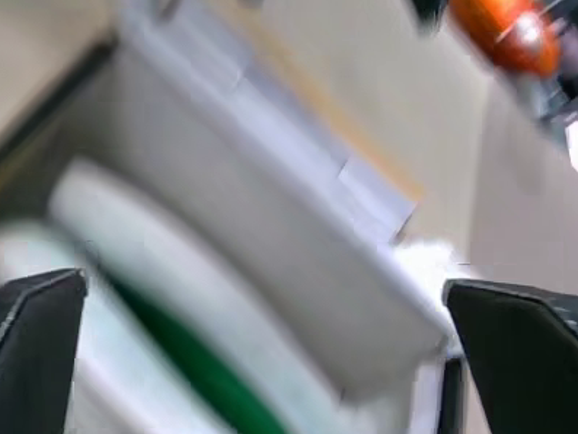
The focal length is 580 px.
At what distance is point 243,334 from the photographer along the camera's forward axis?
0.178m

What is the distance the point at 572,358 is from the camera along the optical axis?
0.071 metres

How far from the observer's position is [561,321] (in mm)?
74

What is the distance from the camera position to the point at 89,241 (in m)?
0.170

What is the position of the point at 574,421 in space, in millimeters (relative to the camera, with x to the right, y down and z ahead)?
(34, 25, 71)

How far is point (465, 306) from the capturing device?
0.100m

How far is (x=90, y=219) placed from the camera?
0.171 m

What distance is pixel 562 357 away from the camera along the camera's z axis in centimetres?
7.3

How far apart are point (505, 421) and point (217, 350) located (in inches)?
4.02

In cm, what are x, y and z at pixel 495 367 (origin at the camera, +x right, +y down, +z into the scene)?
(3.2, 2.3, 9.1)

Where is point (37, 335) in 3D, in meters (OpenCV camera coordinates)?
(-0.033, 0.016, 0.072)

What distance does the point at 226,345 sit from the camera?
0.174 metres

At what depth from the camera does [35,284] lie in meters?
0.079
